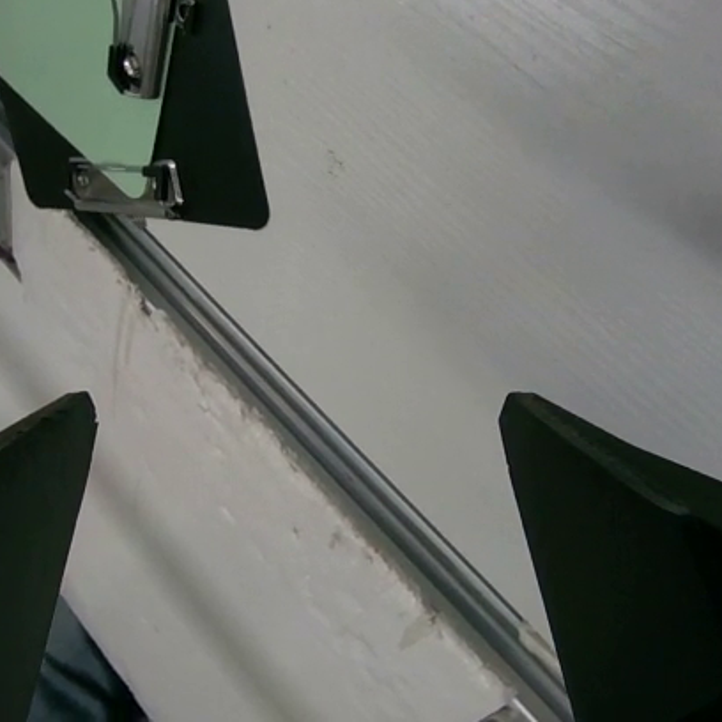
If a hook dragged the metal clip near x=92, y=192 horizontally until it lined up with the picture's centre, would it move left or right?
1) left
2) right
2

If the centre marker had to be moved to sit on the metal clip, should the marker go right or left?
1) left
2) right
1

